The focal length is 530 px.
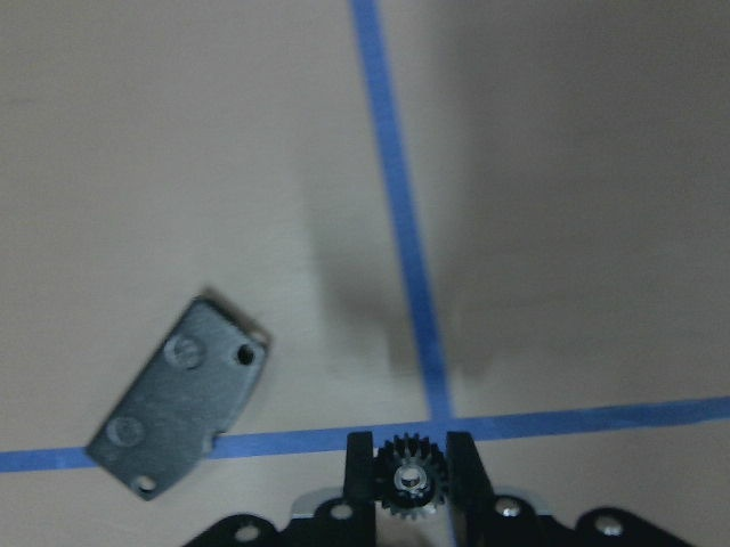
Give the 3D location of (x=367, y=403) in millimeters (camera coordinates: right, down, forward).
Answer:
(-3, 55, 222)

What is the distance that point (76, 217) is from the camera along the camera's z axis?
8.64 inches

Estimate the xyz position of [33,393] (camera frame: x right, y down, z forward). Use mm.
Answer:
(-153, 55, 238)

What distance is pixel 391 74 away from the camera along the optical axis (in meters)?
0.196

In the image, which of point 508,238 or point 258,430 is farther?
point 258,430

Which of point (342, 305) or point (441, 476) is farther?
point (342, 305)

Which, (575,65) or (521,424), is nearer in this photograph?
(575,65)

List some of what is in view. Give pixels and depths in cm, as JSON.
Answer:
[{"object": "small black bearing gear", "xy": [402, 480], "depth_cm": 15.1}, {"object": "flat black plate", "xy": [177, 394], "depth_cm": 21.8}]

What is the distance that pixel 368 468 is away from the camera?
133 mm

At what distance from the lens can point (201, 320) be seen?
0.213 m

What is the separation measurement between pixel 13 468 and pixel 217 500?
0.098m

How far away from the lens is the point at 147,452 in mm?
224

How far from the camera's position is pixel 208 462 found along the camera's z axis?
0.236m

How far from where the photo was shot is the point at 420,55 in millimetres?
193

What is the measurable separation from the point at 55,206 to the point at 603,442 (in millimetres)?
244

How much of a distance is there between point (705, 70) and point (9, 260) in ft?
0.926

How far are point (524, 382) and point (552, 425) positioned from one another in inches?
0.88

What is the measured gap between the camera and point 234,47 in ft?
0.653
